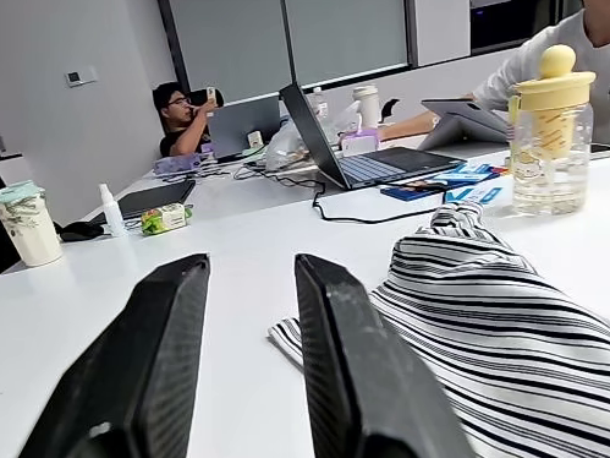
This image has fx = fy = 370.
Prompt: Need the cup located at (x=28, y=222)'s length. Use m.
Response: 0.151

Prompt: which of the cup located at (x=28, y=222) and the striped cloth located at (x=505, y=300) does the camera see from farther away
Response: cup

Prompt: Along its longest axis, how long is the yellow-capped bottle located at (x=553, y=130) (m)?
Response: 0.194

